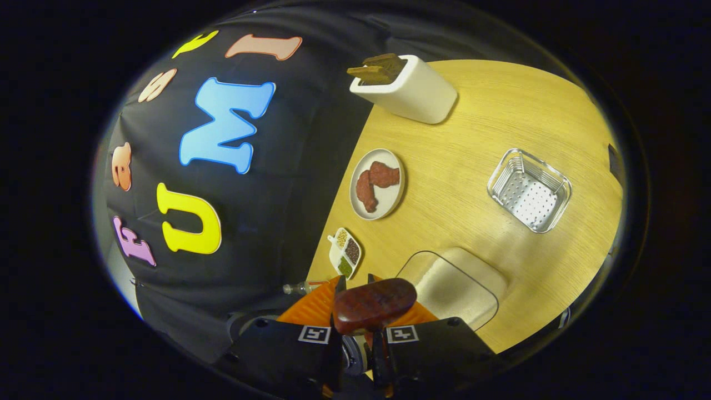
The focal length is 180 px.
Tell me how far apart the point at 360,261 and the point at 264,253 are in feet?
1.478

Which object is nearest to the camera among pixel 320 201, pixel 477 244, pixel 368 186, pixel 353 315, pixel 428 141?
pixel 353 315

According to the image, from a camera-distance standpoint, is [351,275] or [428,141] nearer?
[428,141]

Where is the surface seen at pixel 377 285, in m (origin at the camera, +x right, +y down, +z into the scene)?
(0.011, 0.046, 0.081)

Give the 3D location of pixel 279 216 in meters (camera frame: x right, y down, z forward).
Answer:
(-0.299, 0.054, 0.643)

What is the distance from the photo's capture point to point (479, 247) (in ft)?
0.791

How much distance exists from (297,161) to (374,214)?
0.346 m

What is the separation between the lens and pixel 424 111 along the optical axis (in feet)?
0.917

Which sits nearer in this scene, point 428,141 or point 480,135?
point 480,135

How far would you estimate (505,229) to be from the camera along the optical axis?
0.206 m

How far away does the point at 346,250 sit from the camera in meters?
0.532

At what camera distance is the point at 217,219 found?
1.702 ft

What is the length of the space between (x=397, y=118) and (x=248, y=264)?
34.25 inches

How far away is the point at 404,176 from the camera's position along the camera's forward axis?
0.394 meters

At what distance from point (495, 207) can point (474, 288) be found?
0.155 m

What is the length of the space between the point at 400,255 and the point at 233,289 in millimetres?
941

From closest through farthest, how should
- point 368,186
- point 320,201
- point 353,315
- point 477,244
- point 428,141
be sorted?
1. point 353,315
2. point 477,244
3. point 428,141
4. point 368,186
5. point 320,201

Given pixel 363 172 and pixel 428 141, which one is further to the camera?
pixel 363 172

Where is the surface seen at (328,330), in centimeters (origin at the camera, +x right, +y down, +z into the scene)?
(-1.3, 6.5, 6.1)

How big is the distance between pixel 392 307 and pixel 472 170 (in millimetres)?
304

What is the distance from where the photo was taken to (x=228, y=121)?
0.412m

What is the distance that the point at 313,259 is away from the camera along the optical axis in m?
0.794

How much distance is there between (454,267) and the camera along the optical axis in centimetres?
24.6
